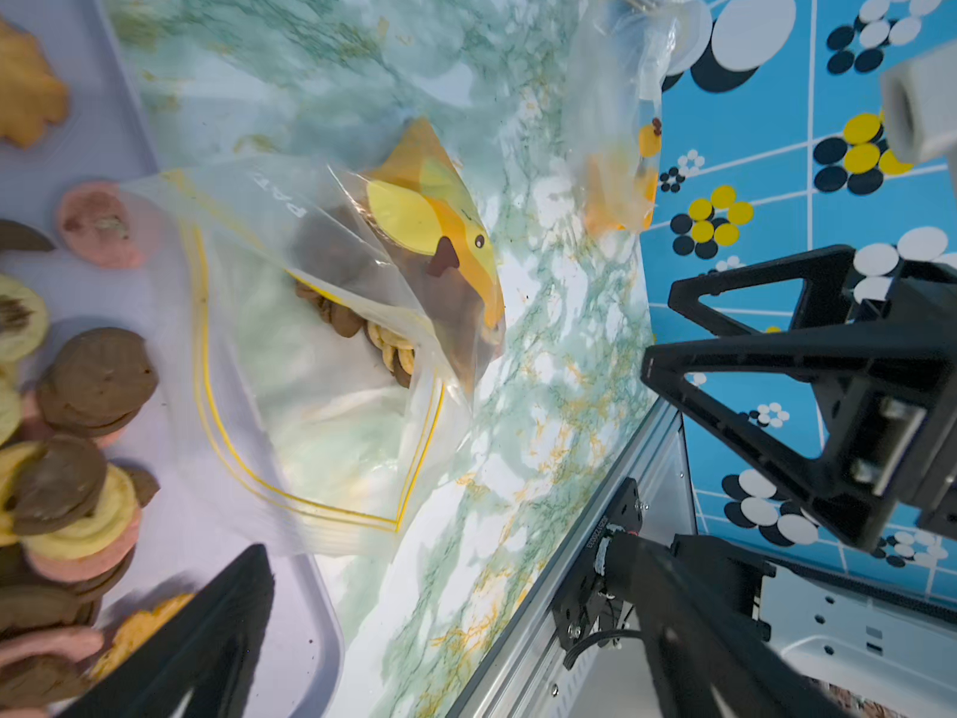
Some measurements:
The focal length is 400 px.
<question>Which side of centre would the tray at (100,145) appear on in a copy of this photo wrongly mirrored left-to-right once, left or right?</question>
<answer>right</answer>
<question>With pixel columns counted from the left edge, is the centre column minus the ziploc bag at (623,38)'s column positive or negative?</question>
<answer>negative</answer>
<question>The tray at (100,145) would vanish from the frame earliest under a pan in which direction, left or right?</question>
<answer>right</answer>
